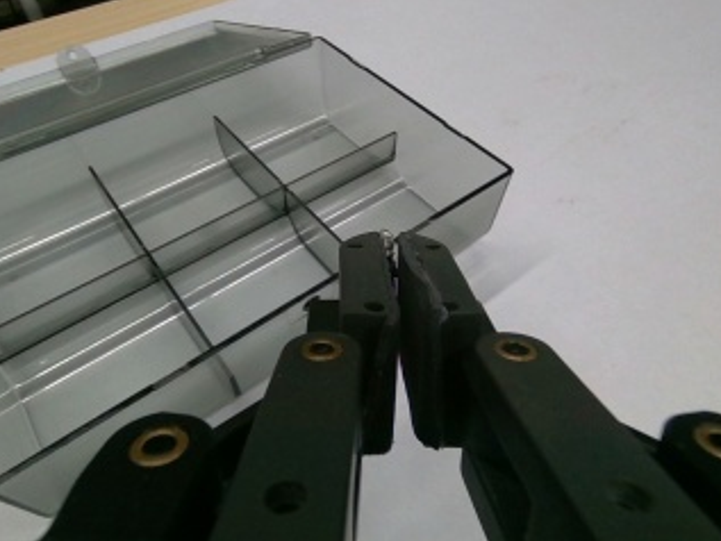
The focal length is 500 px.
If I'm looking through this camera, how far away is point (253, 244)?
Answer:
Approx. 0.206 metres
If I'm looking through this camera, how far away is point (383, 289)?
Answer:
Approx. 0.090 metres
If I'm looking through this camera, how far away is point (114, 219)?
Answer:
Approx. 0.214 metres
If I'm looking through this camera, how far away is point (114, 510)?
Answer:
Approx. 0.051 metres
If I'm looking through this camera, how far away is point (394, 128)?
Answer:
Approx. 0.222 metres
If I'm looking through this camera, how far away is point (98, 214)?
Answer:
Approx. 0.215 metres
